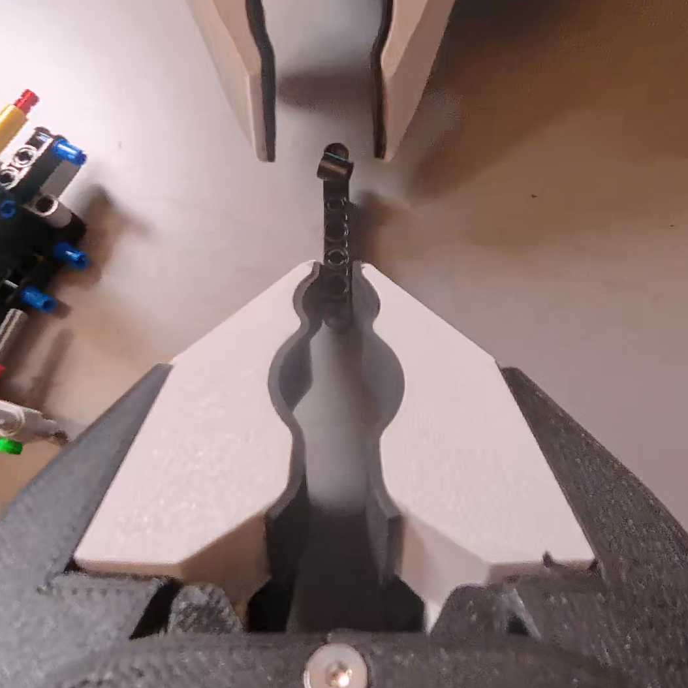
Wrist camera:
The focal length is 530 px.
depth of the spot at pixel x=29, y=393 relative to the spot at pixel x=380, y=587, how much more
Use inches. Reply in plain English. Something like 0.8 inches.
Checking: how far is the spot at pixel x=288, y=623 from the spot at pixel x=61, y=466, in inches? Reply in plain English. It comes to 3.3 inches.
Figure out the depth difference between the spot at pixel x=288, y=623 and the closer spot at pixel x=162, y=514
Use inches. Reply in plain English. 2.5 inches farther.
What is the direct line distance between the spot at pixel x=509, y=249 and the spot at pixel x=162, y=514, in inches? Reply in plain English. Around 4.8 inches, point to point.
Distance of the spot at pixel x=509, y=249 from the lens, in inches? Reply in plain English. The depth is 6.1 inches.
